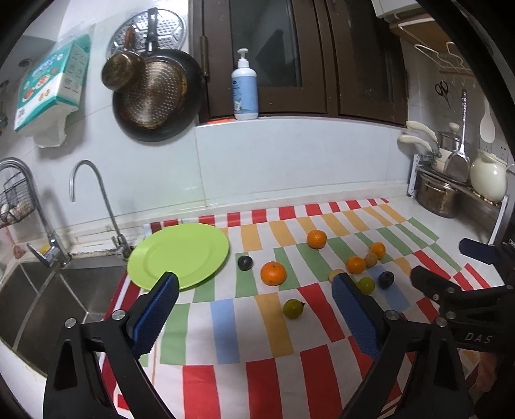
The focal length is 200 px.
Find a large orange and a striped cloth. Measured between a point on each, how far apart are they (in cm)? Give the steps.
Large orange: at (272, 271), depth ≈ 30.3 cm
Striped cloth: at (226, 355), depth ≈ 20.6 cm
Gap in the image plane ≈ 11.1 cm
Depth gap = 30.3 - 20.6 = 9.7 cm
Total distance = √(gap in the image plane² + depth gap²) = √(11.1² + 9.7²) = 14.7 cm
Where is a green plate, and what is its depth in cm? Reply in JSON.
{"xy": [192, 250], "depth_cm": 40.2}
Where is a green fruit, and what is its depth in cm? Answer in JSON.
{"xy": [294, 307], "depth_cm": 24.6}
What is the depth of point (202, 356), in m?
0.203
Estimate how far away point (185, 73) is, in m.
0.307
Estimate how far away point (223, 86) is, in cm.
42.9
